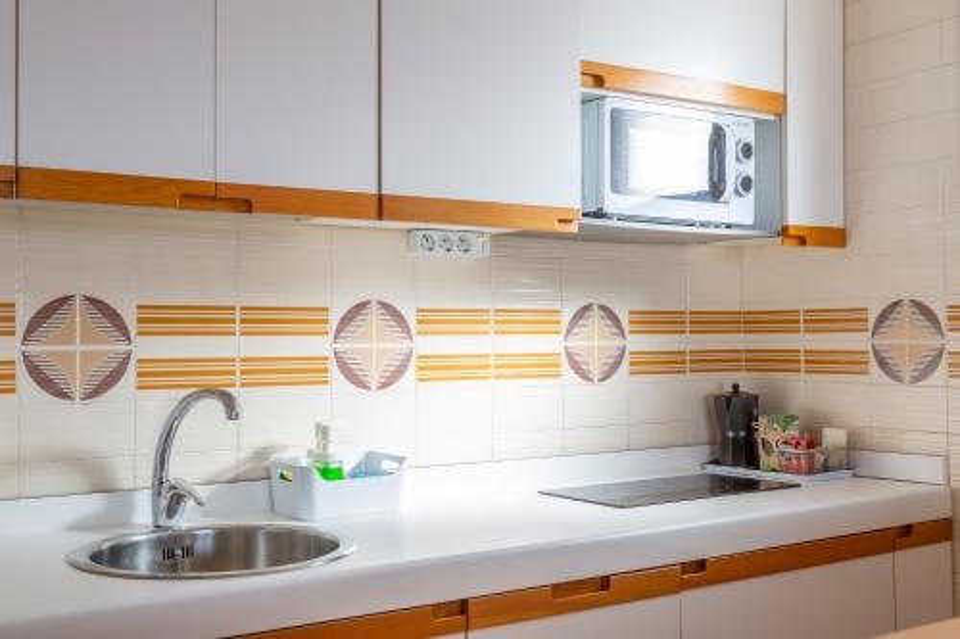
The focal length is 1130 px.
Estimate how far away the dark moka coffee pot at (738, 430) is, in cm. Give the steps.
Edge pixels: (736, 382), (736, 466)
Real size ~ 25.3 cm
Size in pixels = 466 - 382 = 84 px
Depth = focal length * real size / size in pixels = 1130 * 25.3 / 84 = 340.3 cm
